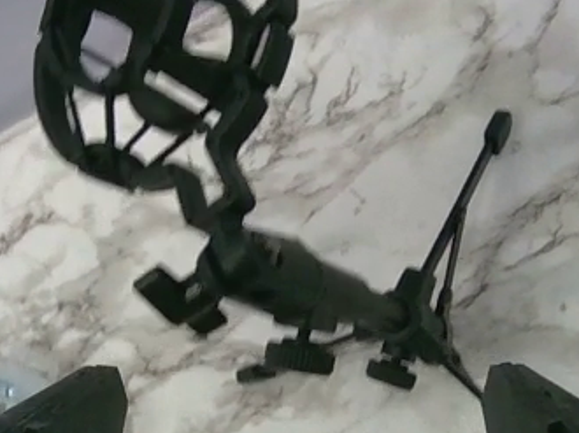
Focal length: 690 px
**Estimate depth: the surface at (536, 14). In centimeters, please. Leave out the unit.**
36.0

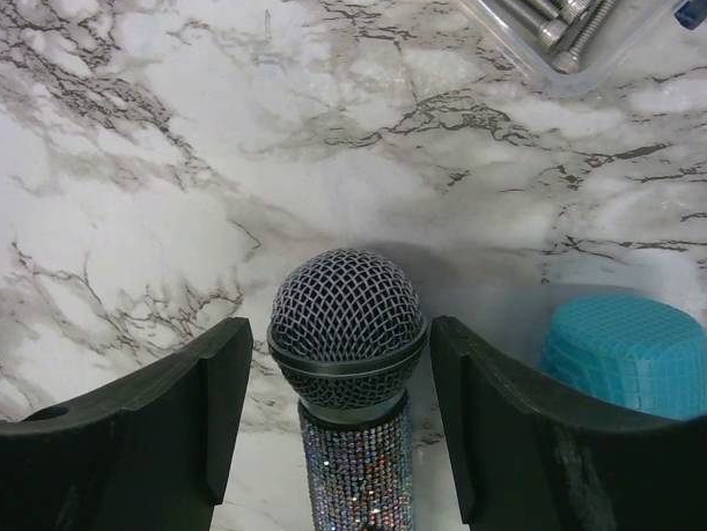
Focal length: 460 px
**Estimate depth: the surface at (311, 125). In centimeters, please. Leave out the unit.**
16.2

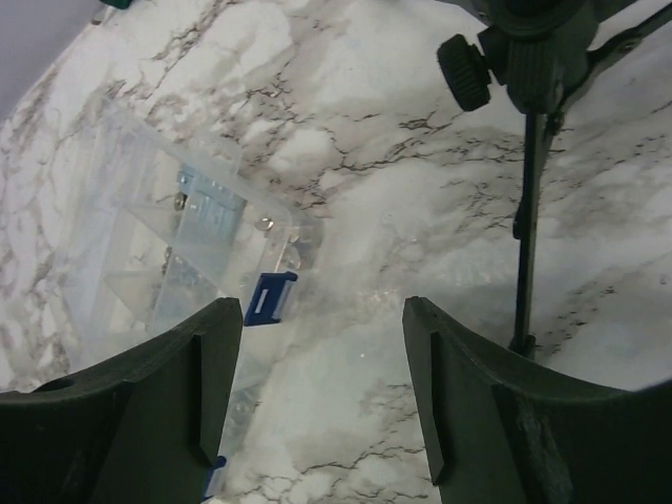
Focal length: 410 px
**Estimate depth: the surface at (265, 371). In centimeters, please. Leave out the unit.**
23.8

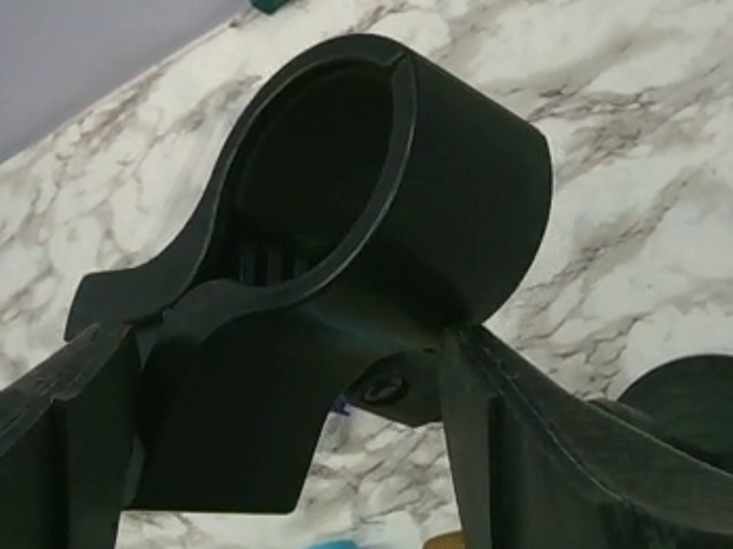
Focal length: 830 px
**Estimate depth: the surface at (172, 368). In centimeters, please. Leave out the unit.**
13.6

